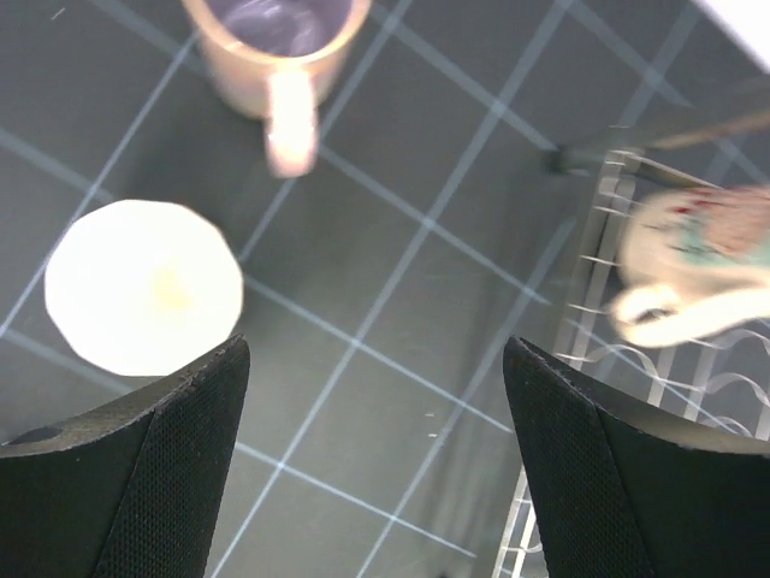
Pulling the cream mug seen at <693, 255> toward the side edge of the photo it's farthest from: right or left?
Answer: left
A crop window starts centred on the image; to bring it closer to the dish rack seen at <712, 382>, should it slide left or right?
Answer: right
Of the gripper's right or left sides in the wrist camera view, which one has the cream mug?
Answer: right
